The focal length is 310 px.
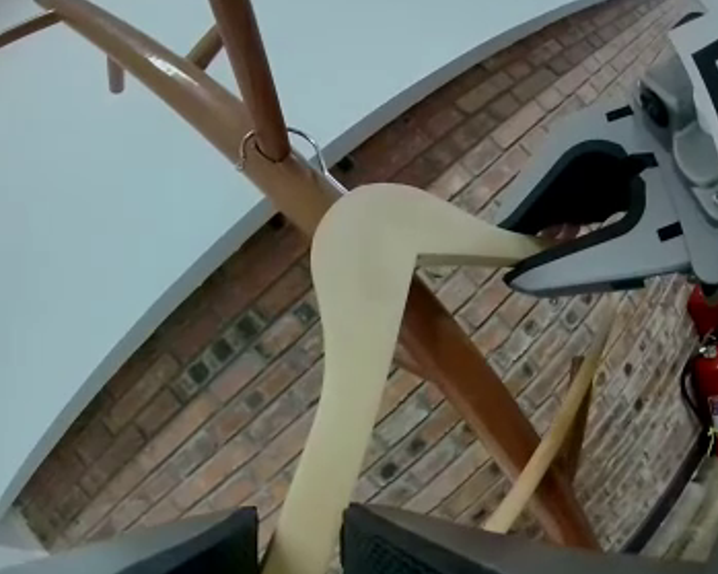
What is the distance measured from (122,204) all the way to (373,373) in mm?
545

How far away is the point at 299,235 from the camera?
2.032ft

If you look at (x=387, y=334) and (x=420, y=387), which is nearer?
(x=387, y=334)

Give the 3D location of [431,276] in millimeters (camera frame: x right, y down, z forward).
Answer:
(145, -22, 647)

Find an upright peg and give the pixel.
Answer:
(245, 48)

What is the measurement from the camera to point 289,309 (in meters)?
0.590

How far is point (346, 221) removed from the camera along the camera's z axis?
14.4cm

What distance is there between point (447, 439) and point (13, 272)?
939mm

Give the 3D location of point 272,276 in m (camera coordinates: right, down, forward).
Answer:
(-0.166, -0.024, 0.596)

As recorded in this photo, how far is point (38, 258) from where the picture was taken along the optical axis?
0.396 meters

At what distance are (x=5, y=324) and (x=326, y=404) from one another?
0.701 m

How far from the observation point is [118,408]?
49.4 cm

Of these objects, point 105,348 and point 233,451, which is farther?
point 233,451

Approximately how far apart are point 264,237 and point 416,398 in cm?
44.0

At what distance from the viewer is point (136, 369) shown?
0.517 m

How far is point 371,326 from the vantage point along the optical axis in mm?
125

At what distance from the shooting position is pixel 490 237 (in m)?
0.181

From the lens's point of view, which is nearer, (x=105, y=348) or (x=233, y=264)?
(x=105, y=348)
